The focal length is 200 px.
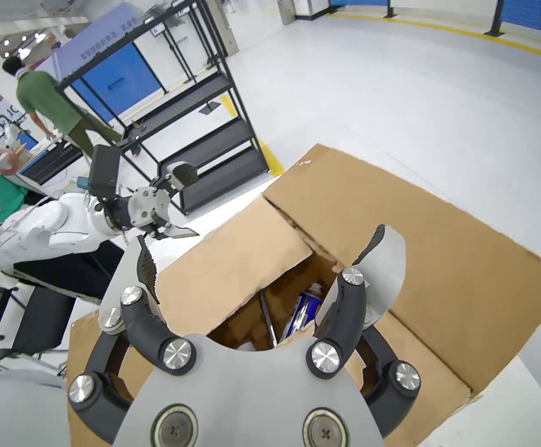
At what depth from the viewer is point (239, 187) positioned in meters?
1.692

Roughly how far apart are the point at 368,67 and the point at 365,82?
1.013 ft

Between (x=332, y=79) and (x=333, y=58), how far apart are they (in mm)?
529

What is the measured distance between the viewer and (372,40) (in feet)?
7.364

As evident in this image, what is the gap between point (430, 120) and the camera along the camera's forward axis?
1314mm

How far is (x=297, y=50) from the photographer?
2806mm

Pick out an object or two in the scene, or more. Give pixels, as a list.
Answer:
- blue-and-white packet (307, 304)

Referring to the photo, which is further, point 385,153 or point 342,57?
point 342,57

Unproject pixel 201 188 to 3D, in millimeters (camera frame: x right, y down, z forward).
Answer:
(-518, -241, 1760)

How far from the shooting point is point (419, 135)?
1.278 meters

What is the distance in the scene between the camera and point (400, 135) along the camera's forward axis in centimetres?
133.4

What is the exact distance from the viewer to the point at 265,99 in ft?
7.535

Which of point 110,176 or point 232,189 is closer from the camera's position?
point 110,176

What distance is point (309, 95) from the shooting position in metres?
2.038

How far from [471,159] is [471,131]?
25.7 centimetres

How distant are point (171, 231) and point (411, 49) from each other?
112.90 inches

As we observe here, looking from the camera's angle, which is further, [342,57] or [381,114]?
[342,57]

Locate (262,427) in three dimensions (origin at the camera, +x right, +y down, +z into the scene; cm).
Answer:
(0.1, 6.4, 5.8)
